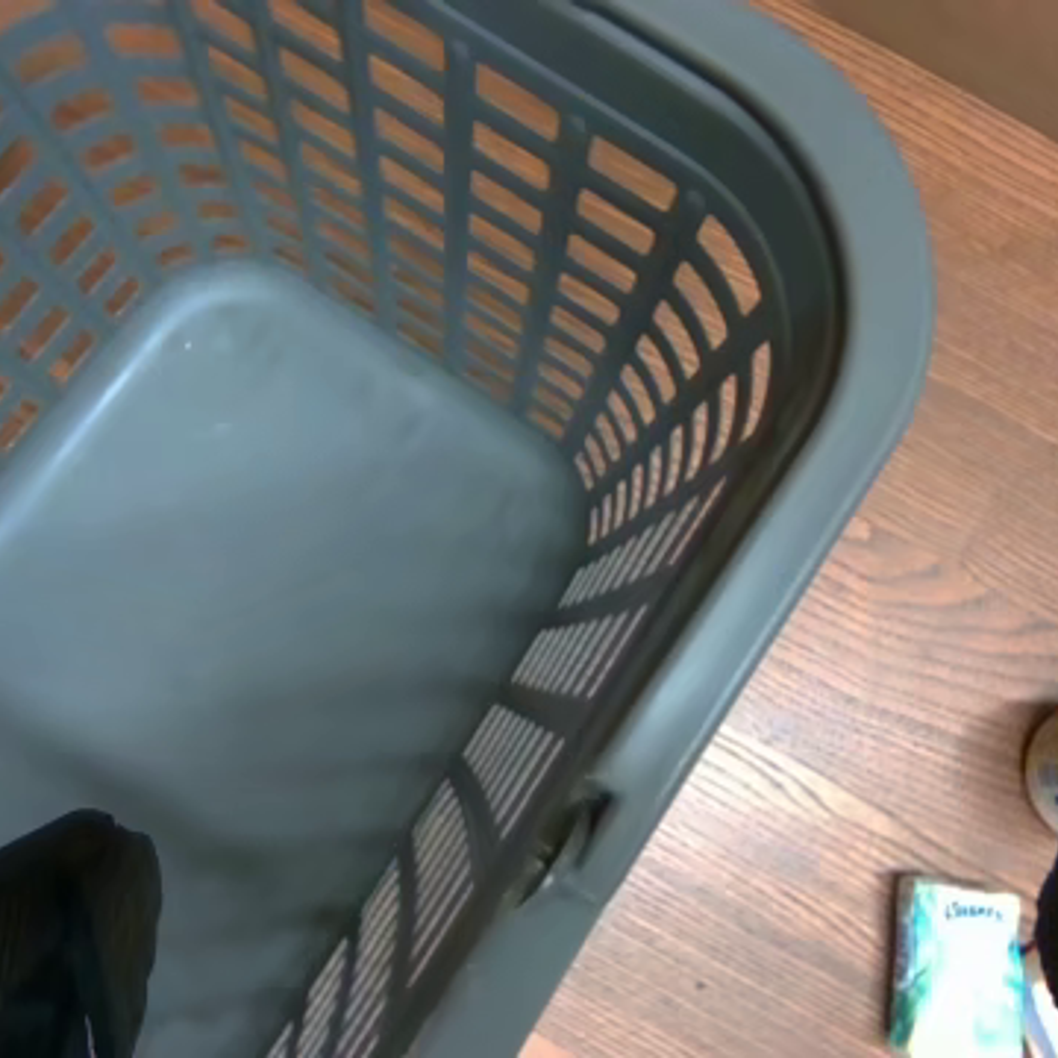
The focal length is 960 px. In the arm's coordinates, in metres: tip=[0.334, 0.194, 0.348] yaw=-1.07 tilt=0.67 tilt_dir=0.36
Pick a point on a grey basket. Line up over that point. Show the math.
Grey basket: pixel (286, 357)
Where the gripper would land: (530, 805)
Gap right in the picture: about -0.102 m
Gap up in the picture: about 0.178 m
Picture right, in the arm's axes = (cos(yaw), sin(yaw)) = (cos(-1.07), sin(-1.07)) = (0.480, -0.877)
Picture up, in the arm's axes = (-sin(yaw), cos(yaw)) = (0.877, 0.480)
Move = gap right * picture right + gap up * picture up = -0.102 * (0.480, -0.877) + 0.178 * (0.877, 0.480) = (0.107, 0.175) m
New position = tip + move = (0.334, 0.194) + (0.107, 0.175) = (0.441, 0.369) m
Distance to move = sqrt(0.107^2 + 0.175^2) = 0.205 m
Lined up already (within 0.02 m)? 0.205 >= 0.02, so no
